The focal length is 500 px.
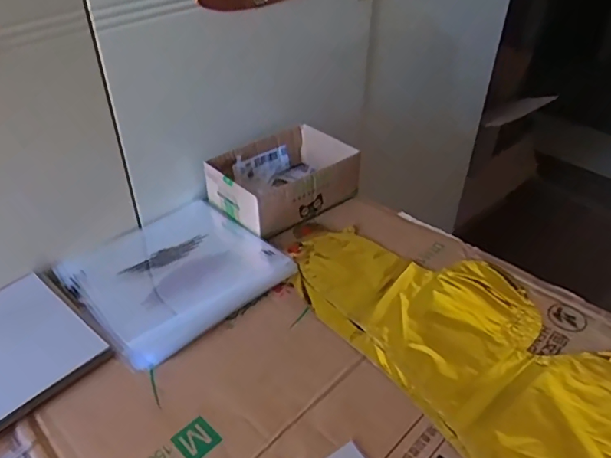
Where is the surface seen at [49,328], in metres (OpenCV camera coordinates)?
(-0.274, 0.107, 0.512)

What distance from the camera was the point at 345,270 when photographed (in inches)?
23.96

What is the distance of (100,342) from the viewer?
1.631 feet

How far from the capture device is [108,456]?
1.369 feet

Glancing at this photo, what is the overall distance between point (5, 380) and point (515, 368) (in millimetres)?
500

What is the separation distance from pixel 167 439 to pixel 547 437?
33.2cm

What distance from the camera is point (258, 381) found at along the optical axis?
1.586 feet

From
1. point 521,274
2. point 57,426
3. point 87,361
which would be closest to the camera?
point 57,426

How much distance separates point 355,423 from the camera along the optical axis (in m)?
0.452

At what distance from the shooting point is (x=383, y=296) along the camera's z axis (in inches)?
22.39

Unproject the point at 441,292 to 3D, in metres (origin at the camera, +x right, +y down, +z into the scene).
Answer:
(0.155, 0.072, 0.582)

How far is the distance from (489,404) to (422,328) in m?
0.096

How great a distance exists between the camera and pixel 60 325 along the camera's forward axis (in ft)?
1.686

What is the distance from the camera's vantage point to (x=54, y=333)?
1.666 feet

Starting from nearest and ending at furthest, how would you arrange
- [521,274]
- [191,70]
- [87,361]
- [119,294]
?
1. [87,361]
2. [119,294]
3. [521,274]
4. [191,70]

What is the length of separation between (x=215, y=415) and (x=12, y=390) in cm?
20.2

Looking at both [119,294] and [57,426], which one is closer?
[57,426]

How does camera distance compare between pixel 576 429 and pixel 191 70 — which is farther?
pixel 191 70

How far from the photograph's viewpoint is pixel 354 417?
457 millimetres

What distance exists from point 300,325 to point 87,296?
0.800 feet

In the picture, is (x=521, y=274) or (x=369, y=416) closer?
(x=369, y=416)

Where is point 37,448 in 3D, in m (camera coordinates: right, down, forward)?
(-0.235, 0.193, 0.418)

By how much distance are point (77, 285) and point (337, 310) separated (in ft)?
0.995
